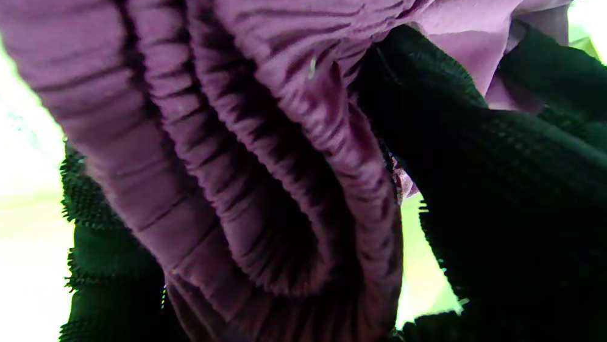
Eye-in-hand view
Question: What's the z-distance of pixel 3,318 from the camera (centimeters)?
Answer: 35

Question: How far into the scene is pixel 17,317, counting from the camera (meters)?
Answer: 0.35

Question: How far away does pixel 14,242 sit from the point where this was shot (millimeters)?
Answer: 366

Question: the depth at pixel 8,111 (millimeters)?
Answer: 116

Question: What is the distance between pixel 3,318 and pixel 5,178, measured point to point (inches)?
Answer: 11

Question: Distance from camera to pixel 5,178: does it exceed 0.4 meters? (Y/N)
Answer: N

